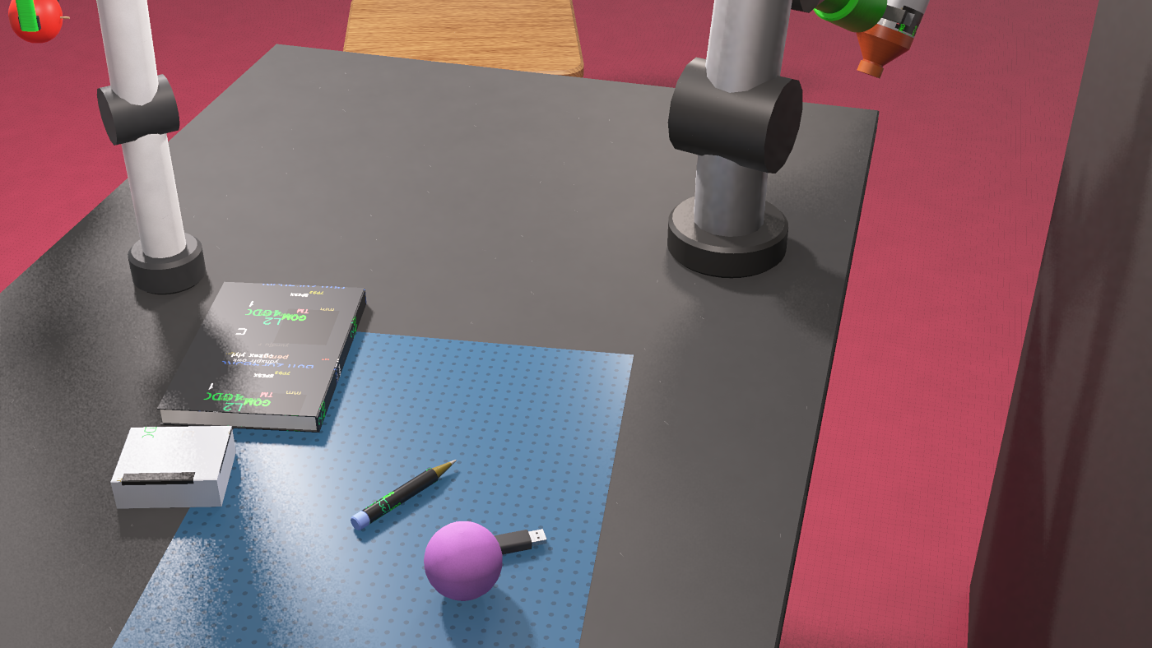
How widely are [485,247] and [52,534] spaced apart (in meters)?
0.530

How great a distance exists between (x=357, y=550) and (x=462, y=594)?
0.365 feet

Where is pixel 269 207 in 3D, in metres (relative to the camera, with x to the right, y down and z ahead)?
(-0.328, -0.125, 1.504)

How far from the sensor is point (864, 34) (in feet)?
5.567

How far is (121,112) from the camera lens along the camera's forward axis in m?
1.253

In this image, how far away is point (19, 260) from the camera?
9.357 ft

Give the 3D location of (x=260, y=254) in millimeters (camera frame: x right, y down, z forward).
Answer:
(-320, -70, 1424)

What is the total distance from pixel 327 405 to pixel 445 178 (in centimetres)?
42.5

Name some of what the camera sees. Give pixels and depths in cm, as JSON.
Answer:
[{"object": "marker", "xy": [398, 496], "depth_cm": 110.1}, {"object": "bottle", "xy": [889, 38], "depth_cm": 168.2}]

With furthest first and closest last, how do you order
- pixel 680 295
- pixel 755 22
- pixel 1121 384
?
pixel 680 295
pixel 755 22
pixel 1121 384

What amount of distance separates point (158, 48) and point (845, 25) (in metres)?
2.581

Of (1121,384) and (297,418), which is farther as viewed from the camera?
(297,418)

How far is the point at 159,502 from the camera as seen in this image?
3.614 feet

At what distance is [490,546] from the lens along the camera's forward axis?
1001 mm

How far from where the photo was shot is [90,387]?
1.237m

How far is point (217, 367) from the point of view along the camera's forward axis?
1232mm

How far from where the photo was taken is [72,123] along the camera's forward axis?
3370 millimetres

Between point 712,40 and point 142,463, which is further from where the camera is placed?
point 712,40
